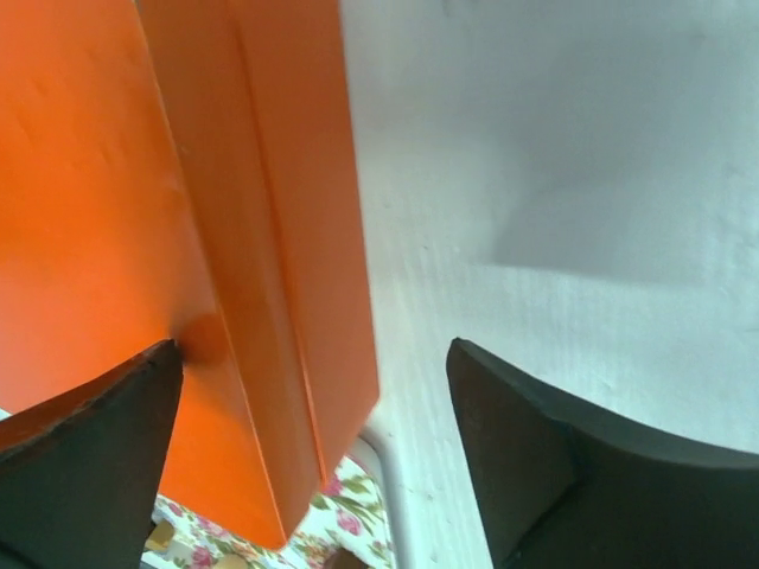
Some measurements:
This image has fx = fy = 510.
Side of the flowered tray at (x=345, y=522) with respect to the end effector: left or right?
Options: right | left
right
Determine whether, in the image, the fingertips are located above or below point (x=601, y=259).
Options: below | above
below
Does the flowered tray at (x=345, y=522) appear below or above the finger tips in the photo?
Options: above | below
below
